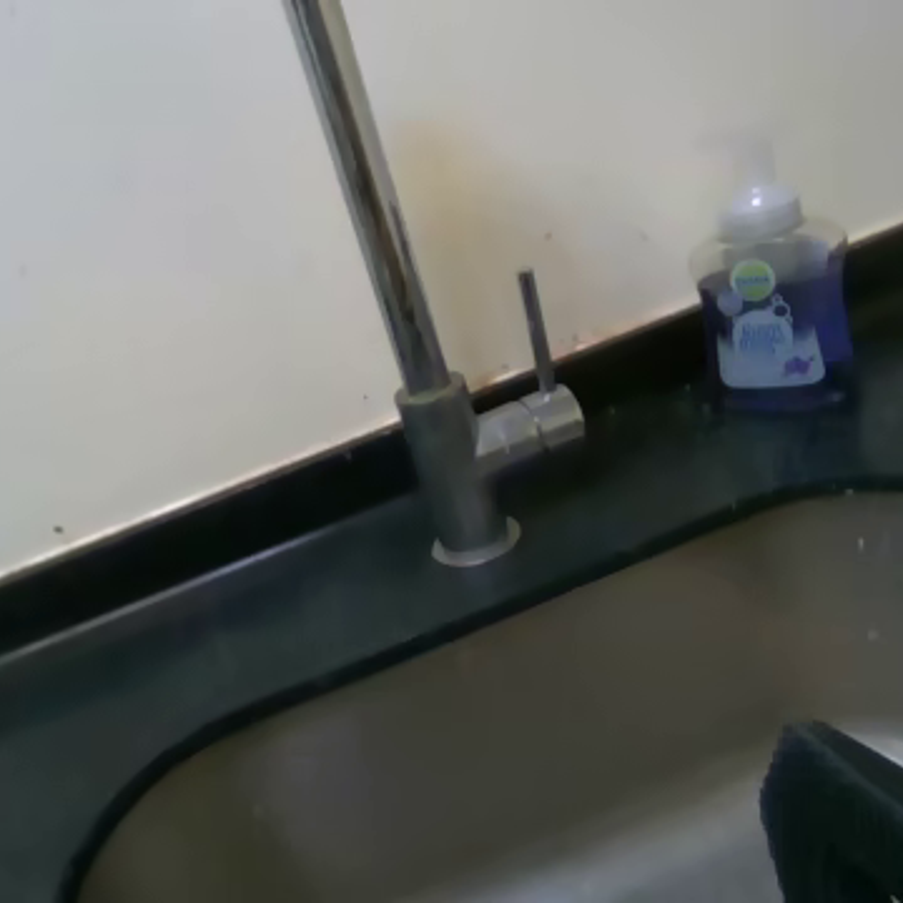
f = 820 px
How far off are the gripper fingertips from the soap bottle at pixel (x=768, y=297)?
It's 17.5 in.
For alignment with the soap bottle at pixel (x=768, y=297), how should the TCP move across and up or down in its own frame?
The gripper should go 8.6 in right and 2.4 in down.
